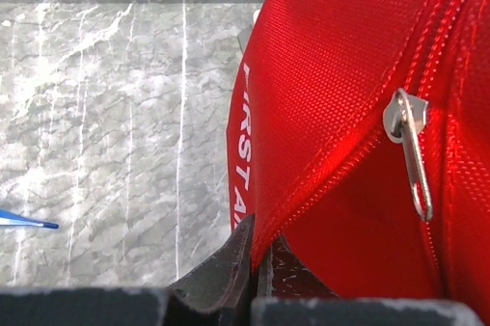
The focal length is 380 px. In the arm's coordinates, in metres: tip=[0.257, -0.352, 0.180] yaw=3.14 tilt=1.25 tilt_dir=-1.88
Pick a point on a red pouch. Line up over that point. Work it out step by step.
Red pouch: pixel (483, 39)
Where the gripper would land: (262, 225)
Gap right in the image ≈ -0.014 m (as if seen from straight overhead; perspective puts the point's pixel right of the landing spot)
Gap up in the image ≈ 0.031 m
Image right, in the arm's axes = (cos(yaw), sin(yaw)) = (cos(3.14), sin(3.14)) = (-1.000, 0.002)
Image up, in the arm's axes = (-sin(yaw), cos(yaw)) = (-0.002, -1.000)
Move = gap right × image right + gap up × image up = -0.014 × (-1.000, 0.002) + 0.031 × (-0.002, -1.000) = (0.014, -0.031) m
New position = tip + move = (0.257, -0.352) + (0.014, -0.031) = (0.271, -0.383) m
Distance to move = √(0.014² + (-0.031)²) = 0.034 m
Lined up before the move (within 0.02 m)? 0.034 ≥ 0.02, so no
